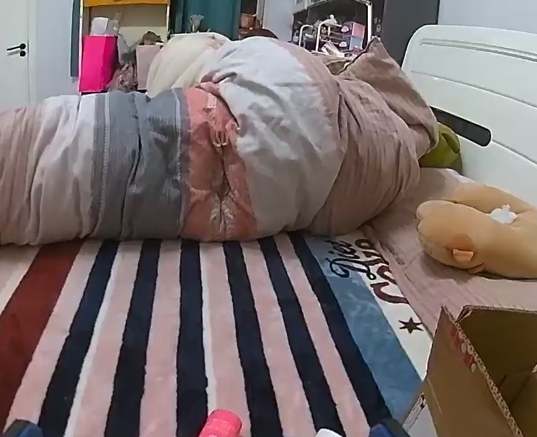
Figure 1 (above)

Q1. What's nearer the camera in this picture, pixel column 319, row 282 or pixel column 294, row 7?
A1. pixel column 319, row 282

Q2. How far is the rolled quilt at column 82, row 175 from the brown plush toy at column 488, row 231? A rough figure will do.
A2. 63 centimetres

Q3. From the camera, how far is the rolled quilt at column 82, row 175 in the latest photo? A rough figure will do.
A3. 53 centimetres

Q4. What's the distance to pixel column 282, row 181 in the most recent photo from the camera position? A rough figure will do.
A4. 62 centimetres

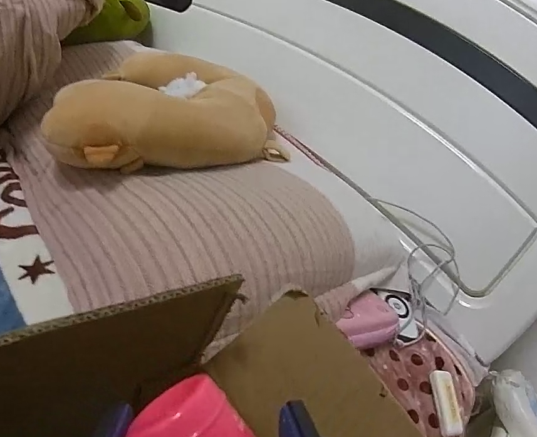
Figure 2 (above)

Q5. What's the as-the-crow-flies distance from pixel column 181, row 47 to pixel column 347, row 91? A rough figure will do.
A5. 41 centimetres

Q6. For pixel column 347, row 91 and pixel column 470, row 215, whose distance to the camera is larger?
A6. pixel column 347, row 91

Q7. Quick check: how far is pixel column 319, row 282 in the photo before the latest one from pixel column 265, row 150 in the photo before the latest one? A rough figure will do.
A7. 22 centimetres

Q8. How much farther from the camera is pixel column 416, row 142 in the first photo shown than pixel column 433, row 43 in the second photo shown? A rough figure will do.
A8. 20 centimetres

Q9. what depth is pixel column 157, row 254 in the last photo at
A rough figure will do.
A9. 31 centimetres

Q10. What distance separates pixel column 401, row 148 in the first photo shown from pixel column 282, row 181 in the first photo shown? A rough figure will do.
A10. 24 centimetres

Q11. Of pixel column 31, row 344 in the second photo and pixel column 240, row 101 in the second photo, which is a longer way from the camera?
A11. pixel column 240, row 101 in the second photo

